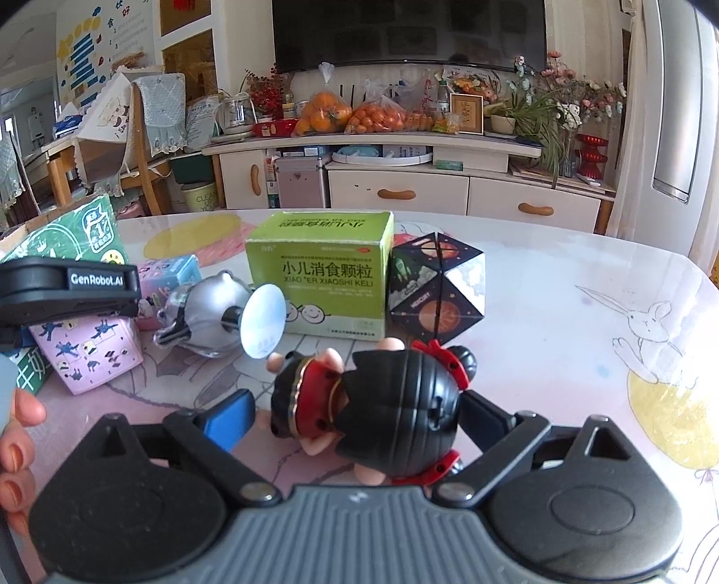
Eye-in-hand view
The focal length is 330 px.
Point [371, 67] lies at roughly 1126 mm from the camera.
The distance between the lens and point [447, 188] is 1110 mm.
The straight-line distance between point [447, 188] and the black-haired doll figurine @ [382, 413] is 1160 mm.
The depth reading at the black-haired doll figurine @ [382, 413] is 101 mm.
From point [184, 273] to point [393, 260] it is 148 mm.
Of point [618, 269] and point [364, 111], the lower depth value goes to point [618, 269].
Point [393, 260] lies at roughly 188 mm from the camera.
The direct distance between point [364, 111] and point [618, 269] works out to 1053 mm.
